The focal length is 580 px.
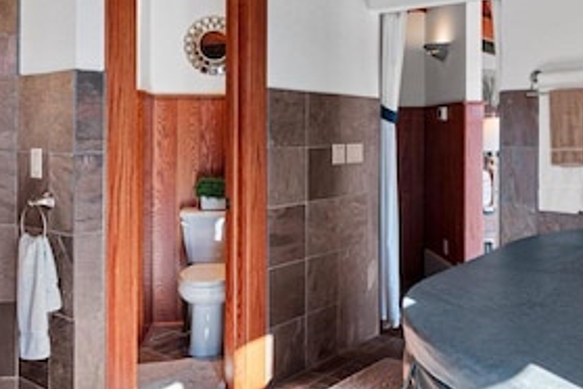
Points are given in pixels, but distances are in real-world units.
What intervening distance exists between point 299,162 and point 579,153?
1.35m

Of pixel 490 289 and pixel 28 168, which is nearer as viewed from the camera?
pixel 490 289

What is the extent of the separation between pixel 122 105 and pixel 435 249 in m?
3.08

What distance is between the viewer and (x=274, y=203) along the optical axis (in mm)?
2900

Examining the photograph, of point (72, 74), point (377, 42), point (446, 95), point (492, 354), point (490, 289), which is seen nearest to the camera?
point (492, 354)

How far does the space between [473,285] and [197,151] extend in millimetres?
2643

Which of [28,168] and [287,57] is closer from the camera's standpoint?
[28,168]

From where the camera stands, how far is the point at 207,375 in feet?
10.2

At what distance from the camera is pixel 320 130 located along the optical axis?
3136mm

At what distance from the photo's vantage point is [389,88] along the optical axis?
3.56 meters

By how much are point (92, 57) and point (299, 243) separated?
4.61ft

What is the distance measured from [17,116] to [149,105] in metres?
1.37

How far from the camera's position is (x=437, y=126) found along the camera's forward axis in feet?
15.0

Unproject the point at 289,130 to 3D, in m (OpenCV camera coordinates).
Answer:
(0.00, -0.33, 2.94)

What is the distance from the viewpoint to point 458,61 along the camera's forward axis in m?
4.29

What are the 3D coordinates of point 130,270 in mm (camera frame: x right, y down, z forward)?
(-601, 277, 2334)

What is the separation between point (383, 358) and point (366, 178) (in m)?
1.02

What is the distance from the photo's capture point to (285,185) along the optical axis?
2.95m

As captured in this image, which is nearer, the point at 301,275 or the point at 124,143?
the point at 124,143

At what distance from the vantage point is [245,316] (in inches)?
111

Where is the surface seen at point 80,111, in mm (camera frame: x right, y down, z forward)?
(-747, -308, 2151)

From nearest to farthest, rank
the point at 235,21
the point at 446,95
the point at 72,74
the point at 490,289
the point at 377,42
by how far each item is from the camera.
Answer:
the point at 490,289, the point at 72,74, the point at 235,21, the point at 377,42, the point at 446,95

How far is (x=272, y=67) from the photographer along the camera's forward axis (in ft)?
9.33
